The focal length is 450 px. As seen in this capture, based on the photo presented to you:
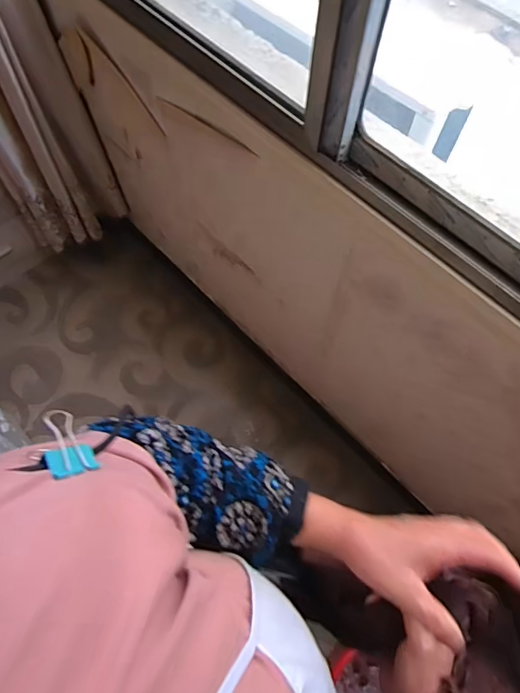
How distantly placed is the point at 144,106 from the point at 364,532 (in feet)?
3.219

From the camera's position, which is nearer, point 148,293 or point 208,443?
point 208,443

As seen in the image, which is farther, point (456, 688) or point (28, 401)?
point (28, 401)

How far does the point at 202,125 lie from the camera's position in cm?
88.5

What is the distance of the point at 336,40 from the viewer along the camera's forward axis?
1.664 ft

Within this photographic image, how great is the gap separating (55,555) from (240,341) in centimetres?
140.2

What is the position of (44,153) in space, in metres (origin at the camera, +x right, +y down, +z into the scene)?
(-0.581, -0.521, 1.209)

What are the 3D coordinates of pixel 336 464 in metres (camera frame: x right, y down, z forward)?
(0.238, 0.364, 1.384)

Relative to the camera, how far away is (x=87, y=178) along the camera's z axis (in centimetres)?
139.0

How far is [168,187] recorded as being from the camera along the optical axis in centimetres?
117.5

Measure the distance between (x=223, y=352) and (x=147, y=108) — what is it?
2.627ft

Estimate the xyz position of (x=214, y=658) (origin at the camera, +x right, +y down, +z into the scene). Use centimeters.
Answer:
(-2.2, 15.1, 22.0)

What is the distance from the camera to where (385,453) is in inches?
50.46

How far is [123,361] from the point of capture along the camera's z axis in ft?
5.105

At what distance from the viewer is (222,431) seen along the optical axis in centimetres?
144.7

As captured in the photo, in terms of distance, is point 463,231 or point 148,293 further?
point 148,293

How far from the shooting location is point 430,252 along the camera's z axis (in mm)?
645

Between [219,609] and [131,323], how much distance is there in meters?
1.455

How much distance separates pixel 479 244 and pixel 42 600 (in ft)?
2.028

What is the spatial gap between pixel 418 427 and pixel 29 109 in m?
1.219

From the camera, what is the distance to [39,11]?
102.7cm

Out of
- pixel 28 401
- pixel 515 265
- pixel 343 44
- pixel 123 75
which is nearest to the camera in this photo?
pixel 343 44

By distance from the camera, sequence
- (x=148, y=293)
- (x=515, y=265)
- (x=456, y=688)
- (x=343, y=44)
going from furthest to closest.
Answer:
(x=148, y=293) → (x=515, y=265) → (x=343, y=44) → (x=456, y=688)
